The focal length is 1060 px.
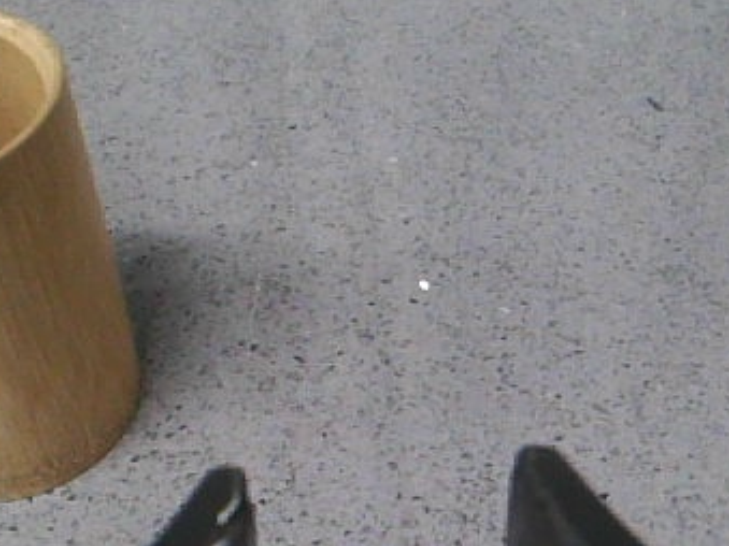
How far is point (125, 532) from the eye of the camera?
0.326 meters

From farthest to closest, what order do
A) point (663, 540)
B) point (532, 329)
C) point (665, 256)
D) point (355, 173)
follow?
point (355, 173) → point (665, 256) → point (532, 329) → point (663, 540)

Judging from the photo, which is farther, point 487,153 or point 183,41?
point 183,41

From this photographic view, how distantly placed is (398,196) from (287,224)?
0.048 metres

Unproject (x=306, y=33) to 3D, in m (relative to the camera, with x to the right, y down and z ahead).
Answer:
(-0.028, -0.116, 0.510)

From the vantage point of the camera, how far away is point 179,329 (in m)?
0.382

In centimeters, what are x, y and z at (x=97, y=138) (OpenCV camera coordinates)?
(-11.5, -5.8, 45.7)

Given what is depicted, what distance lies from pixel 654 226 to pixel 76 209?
23.4cm

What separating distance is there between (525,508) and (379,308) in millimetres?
290

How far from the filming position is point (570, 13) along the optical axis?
522 mm

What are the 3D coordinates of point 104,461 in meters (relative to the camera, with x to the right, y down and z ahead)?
(-0.084, 0.060, 0.344)

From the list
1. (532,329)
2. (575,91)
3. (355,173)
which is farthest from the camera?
(575,91)

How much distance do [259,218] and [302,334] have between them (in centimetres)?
6.4

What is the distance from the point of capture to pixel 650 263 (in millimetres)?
405

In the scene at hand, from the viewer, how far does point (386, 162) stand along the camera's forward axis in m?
0.446

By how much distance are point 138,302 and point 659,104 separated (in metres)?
0.246

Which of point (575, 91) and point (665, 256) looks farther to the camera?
point (575, 91)

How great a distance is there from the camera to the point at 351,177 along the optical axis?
1.440 ft

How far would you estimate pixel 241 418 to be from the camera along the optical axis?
0.355 m

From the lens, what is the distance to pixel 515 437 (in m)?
0.350

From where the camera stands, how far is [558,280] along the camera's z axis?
39.9 centimetres

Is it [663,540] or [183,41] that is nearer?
[663,540]

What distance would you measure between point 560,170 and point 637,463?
143 millimetres
